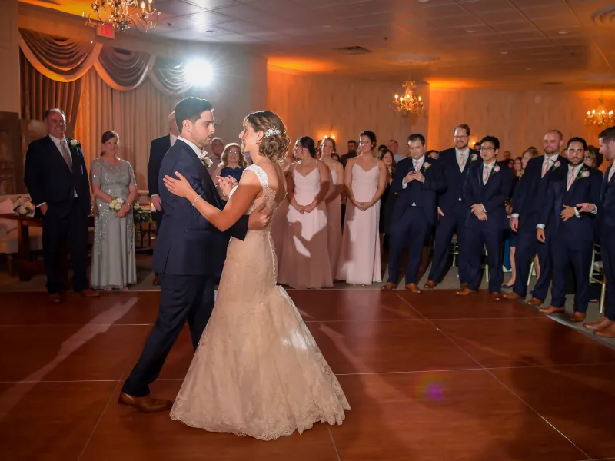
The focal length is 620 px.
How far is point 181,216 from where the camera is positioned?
3150 millimetres

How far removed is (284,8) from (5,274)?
520cm

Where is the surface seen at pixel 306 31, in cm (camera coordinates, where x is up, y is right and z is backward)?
(339, -2, -1052)

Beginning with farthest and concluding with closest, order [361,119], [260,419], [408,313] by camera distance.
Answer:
[361,119], [408,313], [260,419]

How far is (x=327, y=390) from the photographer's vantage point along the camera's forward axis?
3.20m

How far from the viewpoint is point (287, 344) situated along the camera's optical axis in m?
3.14

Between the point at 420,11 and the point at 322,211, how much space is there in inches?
144

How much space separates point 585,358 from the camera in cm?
454

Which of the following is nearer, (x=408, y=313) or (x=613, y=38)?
(x=408, y=313)

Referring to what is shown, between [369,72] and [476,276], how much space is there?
935 cm

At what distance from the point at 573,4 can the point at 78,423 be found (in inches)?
314

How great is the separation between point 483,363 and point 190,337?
2.24 metres

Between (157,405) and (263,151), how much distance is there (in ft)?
4.91

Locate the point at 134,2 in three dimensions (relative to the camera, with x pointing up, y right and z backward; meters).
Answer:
(2.48, -1.88, -6.78)

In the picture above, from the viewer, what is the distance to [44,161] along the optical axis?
5764 millimetres

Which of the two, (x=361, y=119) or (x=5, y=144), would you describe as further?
(x=361, y=119)

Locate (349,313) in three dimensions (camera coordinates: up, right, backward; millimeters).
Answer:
(-774, 393, -5788)

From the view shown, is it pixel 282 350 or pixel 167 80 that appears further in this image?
pixel 167 80

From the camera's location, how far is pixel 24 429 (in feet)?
10.6

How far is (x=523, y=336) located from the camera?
5.11 meters

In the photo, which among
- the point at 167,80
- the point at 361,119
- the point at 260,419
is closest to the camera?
the point at 260,419

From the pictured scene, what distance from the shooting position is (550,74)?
1476 centimetres

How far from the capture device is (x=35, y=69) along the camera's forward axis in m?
9.66
